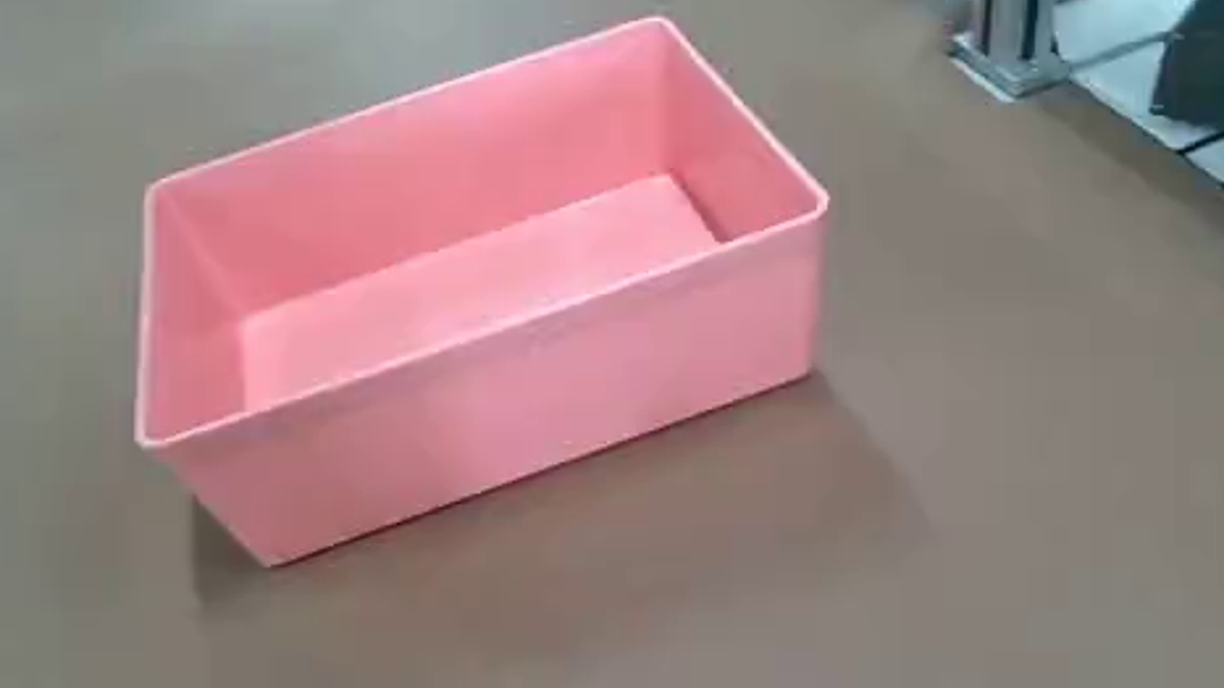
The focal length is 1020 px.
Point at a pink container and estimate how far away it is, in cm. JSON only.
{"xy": [468, 284], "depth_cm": 63.3}
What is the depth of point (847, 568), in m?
0.445
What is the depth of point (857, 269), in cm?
57.8
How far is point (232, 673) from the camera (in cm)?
46.9
